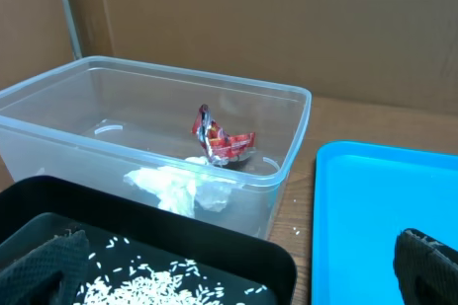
which way to nudge the arm for the red wrapper, left or right left
gripper pushed 48 cm where it points... still short of the red wrapper? no
